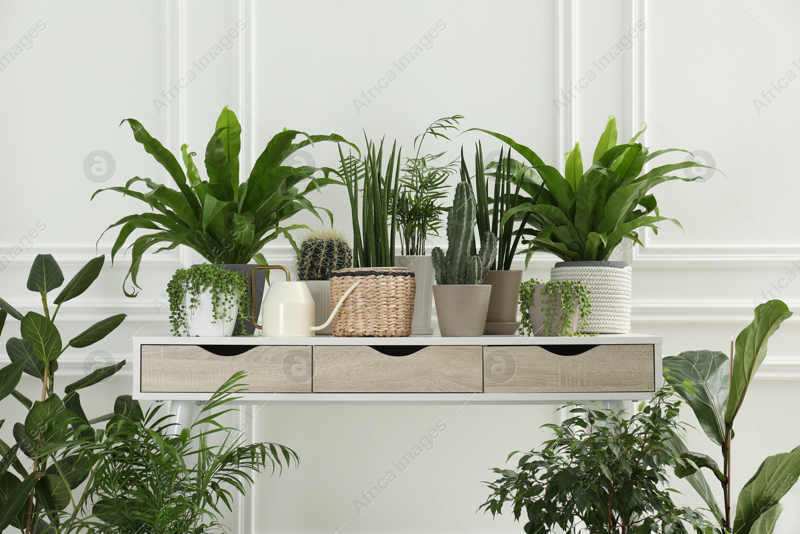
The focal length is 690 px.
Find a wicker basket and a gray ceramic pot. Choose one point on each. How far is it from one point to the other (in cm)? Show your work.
Wicker basket: pixel (374, 302), depth ≈ 140.8 cm
Gray ceramic pot: pixel (258, 289), depth ≈ 153.3 cm
Difference in the image plane ≈ 26.4 cm
Depth difference = 153.3 - 140.8 = 12.5 cm
Straight-line distance = sqrt(difference in the image plane^2 + depth difference^2) = sqrt(26.4^2 + 12.5^2) = 29.2 cm
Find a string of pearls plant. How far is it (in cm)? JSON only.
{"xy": [198, 286], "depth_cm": 140.6}
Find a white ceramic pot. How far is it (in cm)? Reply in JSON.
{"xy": [422, 291], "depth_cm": 152.0}
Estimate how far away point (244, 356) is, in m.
1.388
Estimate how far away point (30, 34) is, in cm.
183.4
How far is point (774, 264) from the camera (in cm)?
176.2
